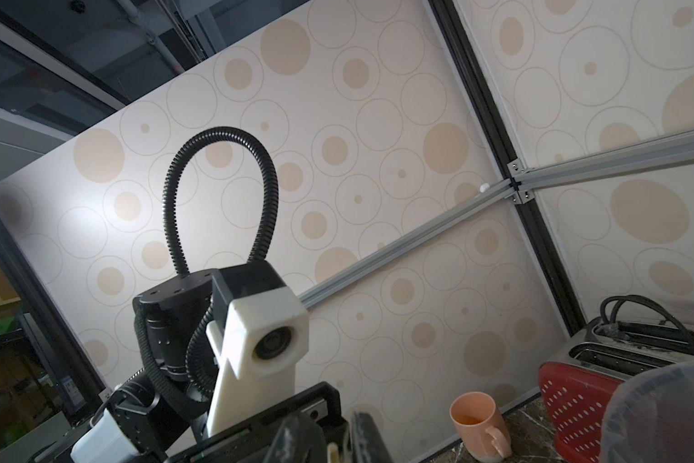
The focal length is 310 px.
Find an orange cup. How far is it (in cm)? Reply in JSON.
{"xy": [484, 439], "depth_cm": 57.3}
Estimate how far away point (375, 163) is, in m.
0.68
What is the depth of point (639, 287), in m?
0.54
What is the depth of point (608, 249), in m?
0.57
